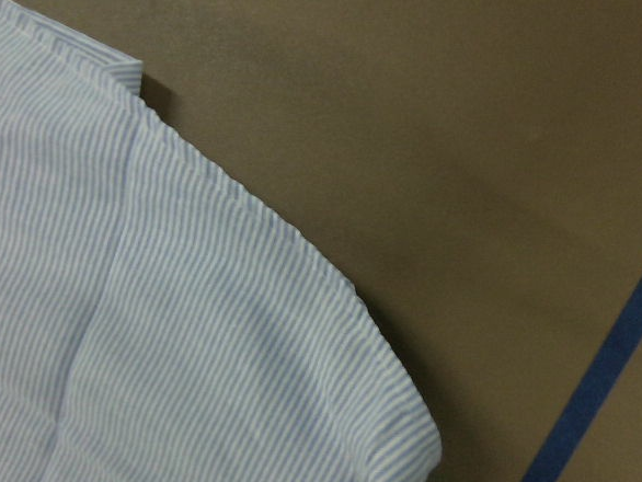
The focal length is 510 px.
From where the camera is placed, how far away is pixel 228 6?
0.194 m

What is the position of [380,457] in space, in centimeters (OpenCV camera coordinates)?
(1.7, 6.2, 14.5)

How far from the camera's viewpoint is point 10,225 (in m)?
0.201

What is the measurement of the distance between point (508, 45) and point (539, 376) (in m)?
0.115

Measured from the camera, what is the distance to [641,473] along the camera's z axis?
166 mm

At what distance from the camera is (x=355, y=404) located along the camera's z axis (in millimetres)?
156

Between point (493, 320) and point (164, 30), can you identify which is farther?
point (164, 30)

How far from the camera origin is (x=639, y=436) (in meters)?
0.167

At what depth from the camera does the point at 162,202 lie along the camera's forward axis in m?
0.187

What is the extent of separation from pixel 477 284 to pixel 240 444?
99mm

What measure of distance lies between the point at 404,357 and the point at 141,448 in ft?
0.334

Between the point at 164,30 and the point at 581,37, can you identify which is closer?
the point at 581,37

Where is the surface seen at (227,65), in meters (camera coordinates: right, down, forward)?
(-0.036, -0.067, 0.194)

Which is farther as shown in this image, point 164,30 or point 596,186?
point 164,30

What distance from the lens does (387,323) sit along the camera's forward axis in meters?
0.183

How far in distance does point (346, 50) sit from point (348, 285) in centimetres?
8.6

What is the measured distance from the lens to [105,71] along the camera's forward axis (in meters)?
0.190

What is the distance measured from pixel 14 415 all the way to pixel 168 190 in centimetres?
11.1

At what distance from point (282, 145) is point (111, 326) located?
94mm

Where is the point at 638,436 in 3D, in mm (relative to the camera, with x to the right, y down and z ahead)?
(106, 65, 167)

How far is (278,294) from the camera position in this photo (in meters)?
0.174
